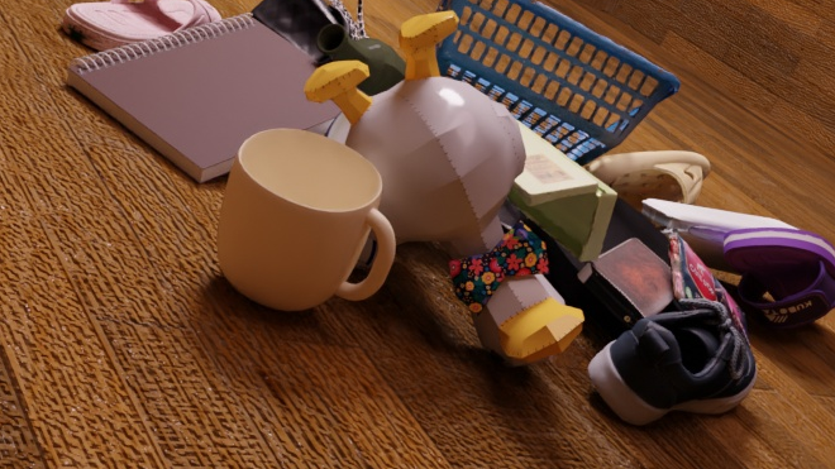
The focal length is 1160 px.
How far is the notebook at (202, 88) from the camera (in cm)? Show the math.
Edge pixels: (68, 69), (336, 117)
Physical span parallel to the image plane ≈ 23.6 cm
Apparent span = sqrt((336 - 68)^2 + (117 - 69)^2) = 272 px
Distance from the camera = focal length * physical span / apparent span = 1160 * 23.6 / 272 = 100.6 cm
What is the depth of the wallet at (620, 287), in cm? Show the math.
Edge pixels: (605, 251), (661, 311)
Physical span parallel to the image plane ≈ 7.2 cm
Apparent span = sqrt((661 - 605)^2 + (311 - 251)^2) = 82 px
Distance from the camera = focal length * physical span / apparent span = 1160 * 7.2 / 82 = 101.9 cm
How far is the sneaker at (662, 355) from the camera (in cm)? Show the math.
Edge pixels: (588, 367), (757, 367)
Physical span parallel to the image plane ≈ 13.8 cm
Apparent span = 757 - 588 = 169 px
Distance from the camera = focal length * physical span / apparent span = 1160 * 13.8 / 169 = 94.7 cm
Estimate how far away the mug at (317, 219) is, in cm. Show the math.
Edge pixels: (299, 129), (299, 311)
Physical span parallel to the image plane ≈ 12.1 cm
Apparent span = 311 - 129 = 182 px
Distance from the camera = focal length * physical span / apparent span = 1160 * 12.1 / 182 = 77.1 cm
